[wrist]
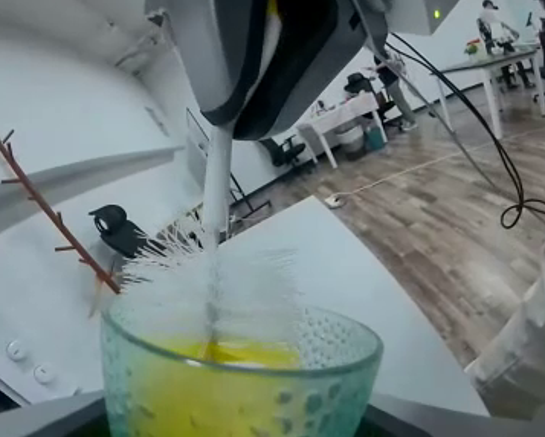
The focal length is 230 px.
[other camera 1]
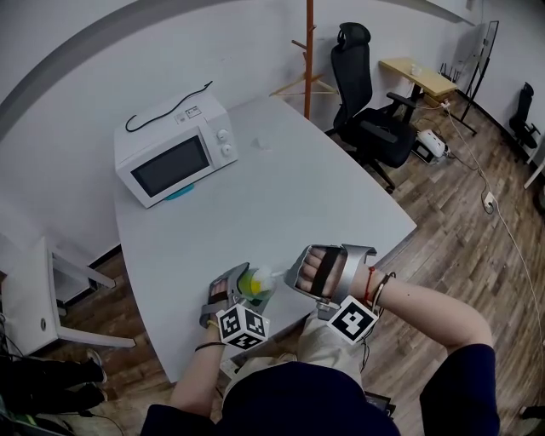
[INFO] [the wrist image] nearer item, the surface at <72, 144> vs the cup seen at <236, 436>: The cup seen at <236, 436>.
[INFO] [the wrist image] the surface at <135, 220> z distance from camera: 1.6m.
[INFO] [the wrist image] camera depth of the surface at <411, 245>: 1.4m.
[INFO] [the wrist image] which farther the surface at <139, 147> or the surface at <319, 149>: The surface at <319, 149>.
